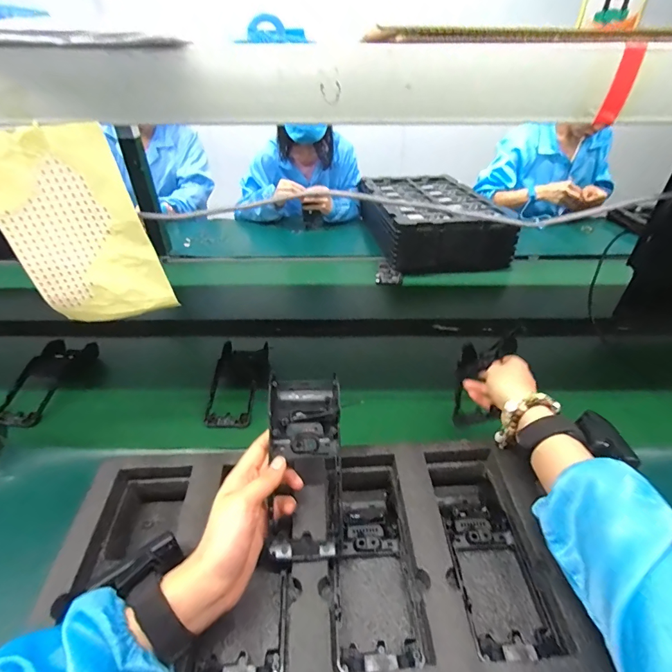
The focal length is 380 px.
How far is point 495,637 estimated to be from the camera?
329mm

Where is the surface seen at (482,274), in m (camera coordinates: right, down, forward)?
(0.384, -0.163, 1.003)

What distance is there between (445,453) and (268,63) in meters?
0.423

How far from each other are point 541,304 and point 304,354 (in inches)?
25.27

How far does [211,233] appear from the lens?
1.243 metres

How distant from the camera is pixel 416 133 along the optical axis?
187.7cm

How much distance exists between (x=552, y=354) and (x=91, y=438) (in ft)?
2.865

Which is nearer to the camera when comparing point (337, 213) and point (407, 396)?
point (407, 396)

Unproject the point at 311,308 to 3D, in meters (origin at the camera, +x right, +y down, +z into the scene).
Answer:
(-0.071, -0.080, 1.092)

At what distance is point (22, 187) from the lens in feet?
1.072

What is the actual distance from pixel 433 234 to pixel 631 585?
32.20 inches

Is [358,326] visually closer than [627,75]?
No

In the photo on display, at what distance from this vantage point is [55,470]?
50.4 centimetres

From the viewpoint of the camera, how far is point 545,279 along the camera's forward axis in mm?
996

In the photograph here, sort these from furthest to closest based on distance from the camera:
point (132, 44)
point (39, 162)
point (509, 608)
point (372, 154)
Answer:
1. point (372, 154)
2. point (509, 608)
3. point (39, 162)
4. point (132, 44)

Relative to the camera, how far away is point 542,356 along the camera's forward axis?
817 mm

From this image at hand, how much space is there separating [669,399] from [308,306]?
0.801 meters

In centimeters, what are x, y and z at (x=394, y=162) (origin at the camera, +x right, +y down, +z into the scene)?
(30.5, -91.2, 200.7)

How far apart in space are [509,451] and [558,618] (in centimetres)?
16.0

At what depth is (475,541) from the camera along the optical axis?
0.388 metres

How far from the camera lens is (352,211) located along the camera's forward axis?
4.214 feet

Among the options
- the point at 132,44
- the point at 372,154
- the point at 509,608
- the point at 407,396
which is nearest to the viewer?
the point at 132,44

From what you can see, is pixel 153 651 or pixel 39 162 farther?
pixel 39 162
